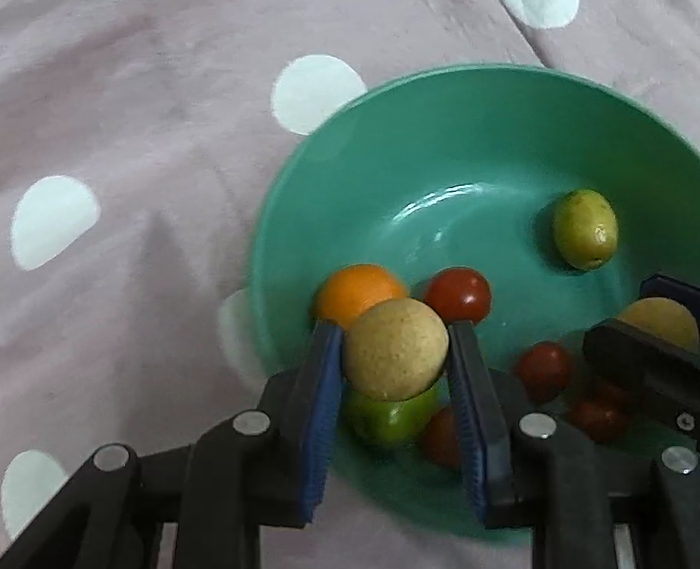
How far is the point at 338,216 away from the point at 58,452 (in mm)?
210

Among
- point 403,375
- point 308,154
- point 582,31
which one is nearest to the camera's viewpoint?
point 403,375

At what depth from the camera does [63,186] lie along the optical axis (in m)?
0.27

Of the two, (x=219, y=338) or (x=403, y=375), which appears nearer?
(x=403, y=375)

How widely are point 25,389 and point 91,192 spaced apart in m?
0.14

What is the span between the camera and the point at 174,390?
0.22m

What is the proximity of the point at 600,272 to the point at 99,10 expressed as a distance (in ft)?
1.08

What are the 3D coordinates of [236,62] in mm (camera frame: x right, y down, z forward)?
(-83, -152, 297)

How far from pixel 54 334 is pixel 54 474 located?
0.269ft

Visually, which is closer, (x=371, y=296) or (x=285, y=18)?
(x=371, y=296)

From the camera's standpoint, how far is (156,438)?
0.22 meters

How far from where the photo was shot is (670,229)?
0.638 feet

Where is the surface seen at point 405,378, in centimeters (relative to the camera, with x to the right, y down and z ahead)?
(1.3, 2.2, 10.8)

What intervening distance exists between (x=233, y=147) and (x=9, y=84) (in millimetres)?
160

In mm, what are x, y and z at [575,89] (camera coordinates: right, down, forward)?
(111, -94, 198)

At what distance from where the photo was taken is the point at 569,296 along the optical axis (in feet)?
0.74

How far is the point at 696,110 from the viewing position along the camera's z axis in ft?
0.91

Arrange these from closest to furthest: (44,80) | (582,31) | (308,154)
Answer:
(308,154)
(44,80)
(582,31)

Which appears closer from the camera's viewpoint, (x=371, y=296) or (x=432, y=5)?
(x=371, y=296)

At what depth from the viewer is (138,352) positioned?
0.771 feet

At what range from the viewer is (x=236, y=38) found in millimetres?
290

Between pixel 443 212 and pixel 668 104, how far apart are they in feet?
0.72

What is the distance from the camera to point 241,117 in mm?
308
